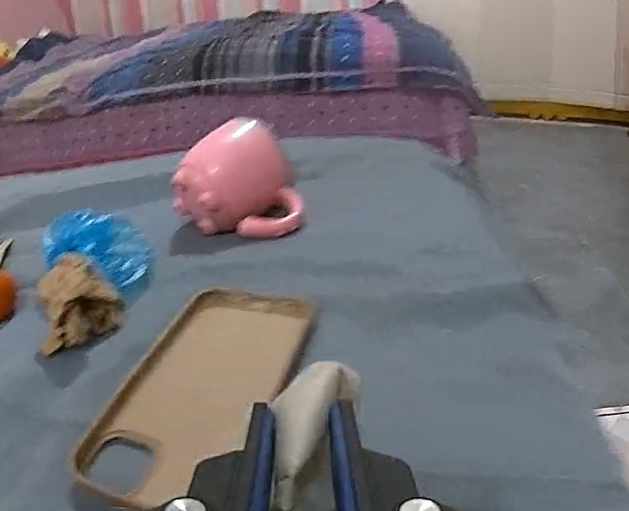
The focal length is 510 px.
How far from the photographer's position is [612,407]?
2.608 ft

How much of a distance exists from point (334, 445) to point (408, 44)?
1.244m

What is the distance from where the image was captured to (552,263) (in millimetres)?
1236

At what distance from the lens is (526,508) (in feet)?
0.537

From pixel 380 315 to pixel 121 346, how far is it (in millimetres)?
147

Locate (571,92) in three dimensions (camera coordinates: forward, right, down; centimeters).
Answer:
(236.2, 137.6, -88.5)

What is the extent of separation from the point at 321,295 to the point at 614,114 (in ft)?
9.074

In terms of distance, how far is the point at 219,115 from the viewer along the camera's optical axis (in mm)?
1234

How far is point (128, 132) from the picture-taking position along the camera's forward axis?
1.267 m

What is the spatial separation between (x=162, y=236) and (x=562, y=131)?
237.8 centimetres

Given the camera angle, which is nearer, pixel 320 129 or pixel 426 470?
pixel 426 470

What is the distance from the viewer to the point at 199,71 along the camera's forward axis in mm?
1225

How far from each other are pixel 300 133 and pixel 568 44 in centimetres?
187.4

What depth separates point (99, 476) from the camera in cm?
19.1

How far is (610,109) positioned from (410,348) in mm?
2763

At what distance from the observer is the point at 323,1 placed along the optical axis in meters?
2.832

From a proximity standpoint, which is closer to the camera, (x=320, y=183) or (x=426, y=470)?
(x=426, y=470)

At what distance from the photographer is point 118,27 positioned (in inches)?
116.86

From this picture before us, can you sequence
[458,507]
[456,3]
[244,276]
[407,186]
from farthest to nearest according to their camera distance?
[456,3] > [407,186] > [244,276] > [458,507]

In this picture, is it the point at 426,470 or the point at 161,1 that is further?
the point at 161,1

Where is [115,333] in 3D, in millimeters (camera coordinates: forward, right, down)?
(277, -116, 45)

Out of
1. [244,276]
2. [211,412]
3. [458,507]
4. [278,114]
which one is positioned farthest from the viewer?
[278,114]

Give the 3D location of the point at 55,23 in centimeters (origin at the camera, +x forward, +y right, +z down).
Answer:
(276.9, -168.2, -155.6)
